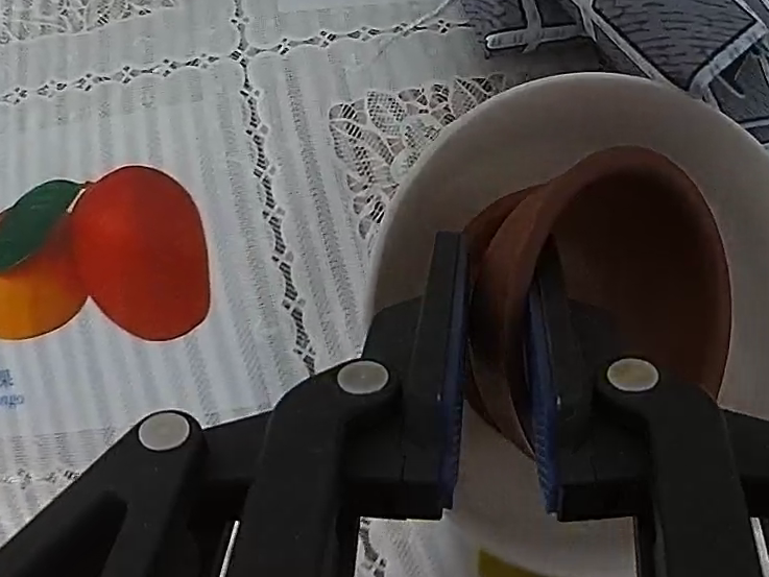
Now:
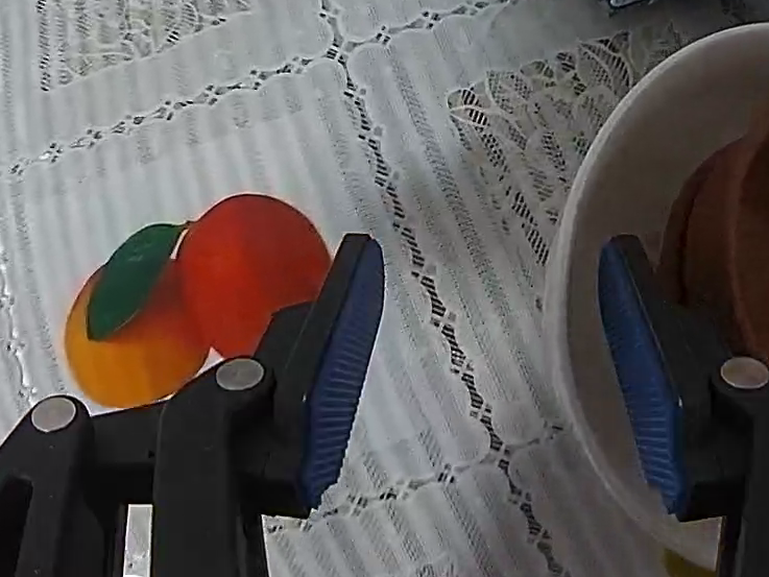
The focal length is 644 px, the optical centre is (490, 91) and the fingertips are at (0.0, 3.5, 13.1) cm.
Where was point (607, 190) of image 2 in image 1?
[435, 203]
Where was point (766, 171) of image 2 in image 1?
[587, 200]
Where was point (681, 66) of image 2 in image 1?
[517, 95]
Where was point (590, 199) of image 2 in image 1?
[413, 209]
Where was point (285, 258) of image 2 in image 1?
[165, 227]
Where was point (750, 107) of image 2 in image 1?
[586, 147]
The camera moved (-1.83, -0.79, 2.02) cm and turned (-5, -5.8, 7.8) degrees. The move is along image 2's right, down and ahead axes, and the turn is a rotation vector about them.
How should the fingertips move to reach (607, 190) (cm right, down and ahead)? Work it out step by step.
Match in image 1: (435, 203)
Lens distortion: small
Without the rotation = (435, 203) rotated by (5, 5.8, -7.8) degrees = (512, 148)
Disparity in x = 512 - 607 = -95 px
Pixels from centre = 512 - 490 = 22 px
Depth = (focal length * move right - pixels from centre * move ahead) / disparity = (644 * (-1.83) - 22 * 2.02) / (-95) = (-1178.52 - 44.44) / (-95) = -1222.96 / (-95) = 12.9 cm
Right of the camera = (x - centre x) * depth / focal length = (607 - 490) * 12.9 / 644 = 2.3 cm
Down from the camera = (y - centre y) * depth / focal length = (190 - 91) * 12.9 / 644 = 2.0 cm
From the fingertips = (right, down, depth) - fingertips = (2.3, 2.0, 12.9) - (0.0, 3.5, 13.1) = (2.3, -1.5, -0.2) cm
Between the fingers? maybe
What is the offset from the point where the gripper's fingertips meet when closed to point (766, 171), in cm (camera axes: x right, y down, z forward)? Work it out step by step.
Match in image 1: (587, 200)
Lens distortion: too large to triangulate
Depth by eye: about 12.9 cm
Right of the camera: about 5.9 cm
Down from the camera: about 1.7 cm
From the fingertips = (right, down, depth) - fingertips = (5.9, 1.7, 12.9) - (0.0, 3.5, 13.1) = (5.9, -1.8, -0.2) cm
Between the fingers? no
